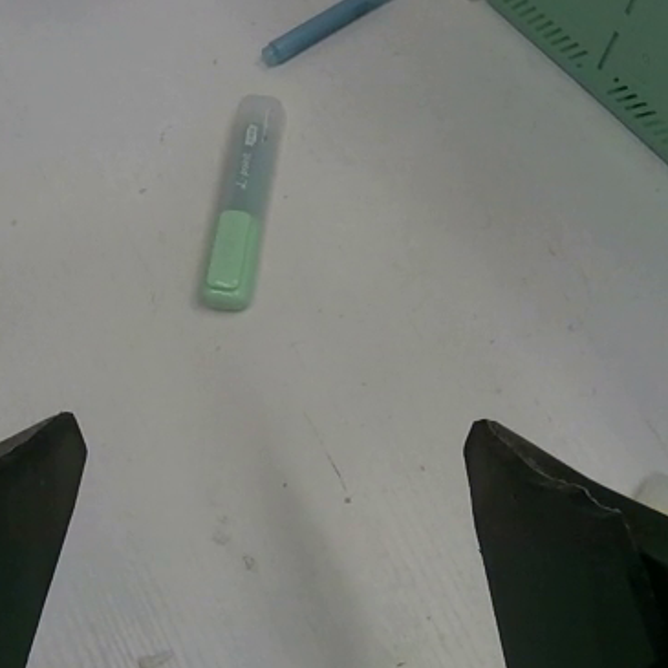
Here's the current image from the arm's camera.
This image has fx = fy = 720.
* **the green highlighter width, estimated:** 2.1 centimetres
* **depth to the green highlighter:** 32.7 centimetres
